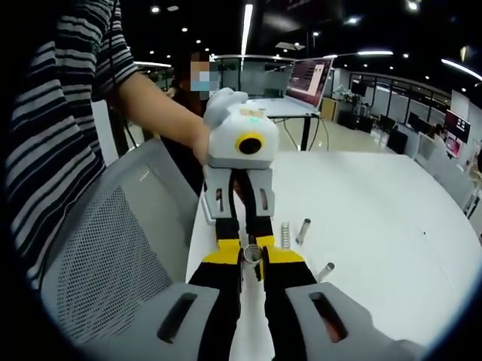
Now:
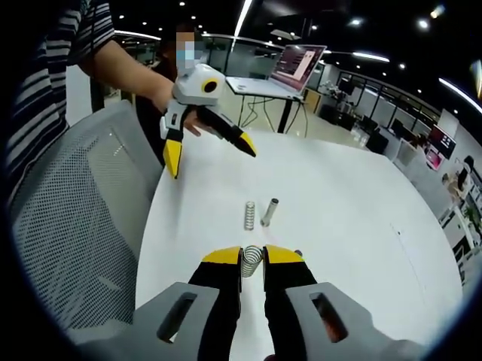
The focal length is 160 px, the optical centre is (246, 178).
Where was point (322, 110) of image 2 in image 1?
[340, 117]
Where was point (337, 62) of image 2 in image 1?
[345, 65]
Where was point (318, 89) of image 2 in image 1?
[332, 95]
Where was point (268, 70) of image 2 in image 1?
[281, 85]
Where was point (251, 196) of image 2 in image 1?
[285, 217]
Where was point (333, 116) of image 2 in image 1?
[351, 121]
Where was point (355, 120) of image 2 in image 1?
[373, 121]
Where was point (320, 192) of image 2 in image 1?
[348, 205]
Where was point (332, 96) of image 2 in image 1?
[347, 101]
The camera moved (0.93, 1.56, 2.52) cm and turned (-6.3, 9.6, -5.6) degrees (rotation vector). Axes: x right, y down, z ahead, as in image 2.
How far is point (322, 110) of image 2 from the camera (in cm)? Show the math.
Same point in image 1: (340, 117)
Lens distortion: too large to triangulate
Depth ≈ 434.2 cm
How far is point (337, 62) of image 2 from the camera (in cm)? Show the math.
Same point in image 1: (345, 65)
Lens distortion: too large to triangulate
Depth ≈ 381.8 cm
